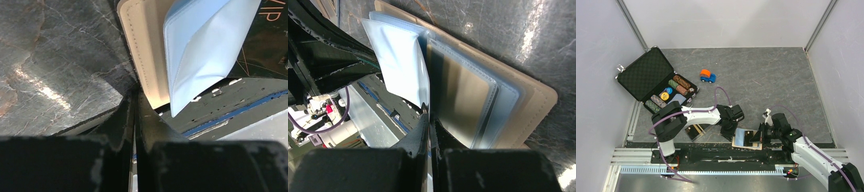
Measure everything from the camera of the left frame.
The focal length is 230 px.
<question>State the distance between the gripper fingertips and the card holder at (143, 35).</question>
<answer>roughly 0.053 m</answer>
